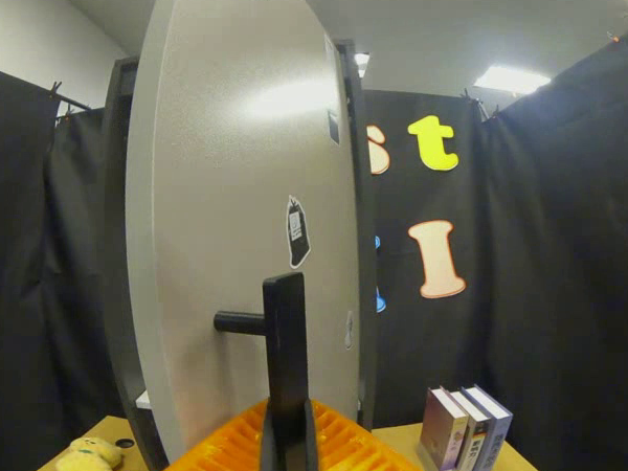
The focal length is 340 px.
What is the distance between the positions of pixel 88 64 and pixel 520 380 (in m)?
3.14

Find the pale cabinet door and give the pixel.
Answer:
[247, 212]

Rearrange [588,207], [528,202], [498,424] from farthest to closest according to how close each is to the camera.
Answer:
[528,202]
[588,207]
[498,424]

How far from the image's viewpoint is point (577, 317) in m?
0.88

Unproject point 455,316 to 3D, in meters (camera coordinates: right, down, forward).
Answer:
(0.596, 0.378, 1.310)

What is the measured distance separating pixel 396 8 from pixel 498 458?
2.76m

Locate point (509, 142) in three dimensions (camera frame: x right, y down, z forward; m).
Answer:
(0.879, -0.491, 1.319)

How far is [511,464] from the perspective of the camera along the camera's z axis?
0.51m

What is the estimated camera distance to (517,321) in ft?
3.81

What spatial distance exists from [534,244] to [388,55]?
219.8cm

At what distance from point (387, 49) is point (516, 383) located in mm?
2740

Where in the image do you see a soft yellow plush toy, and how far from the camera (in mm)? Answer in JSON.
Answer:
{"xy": [88, 462], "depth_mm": 393}

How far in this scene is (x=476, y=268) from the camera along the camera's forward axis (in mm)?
1345

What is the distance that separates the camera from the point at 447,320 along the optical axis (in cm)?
130.7

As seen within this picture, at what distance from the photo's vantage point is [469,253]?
136.0cm

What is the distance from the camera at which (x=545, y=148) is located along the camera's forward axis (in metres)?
1.10

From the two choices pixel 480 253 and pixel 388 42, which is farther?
pixel 388 42

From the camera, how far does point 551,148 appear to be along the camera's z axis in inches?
42.12
